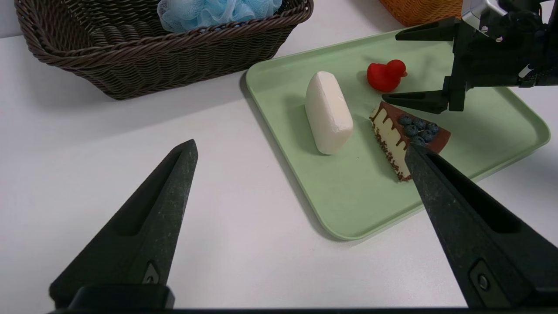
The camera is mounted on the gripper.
Is pixel (x=96, y=282) further away from the camera than pixel (x=35, y=170)? (yes/no) No
Judge whether the soap at (x=328, y=112) lies more than 20 cm away from the camera. (yes/no) Yes
Work out how far pixel (x=28, y=199) is from the soap at (x=328, y=112). Answer in centimeters. 32.1 cm
At what distance from the camera does pixel (x=267, y=142) appear (centimeters)? 34.7 cm
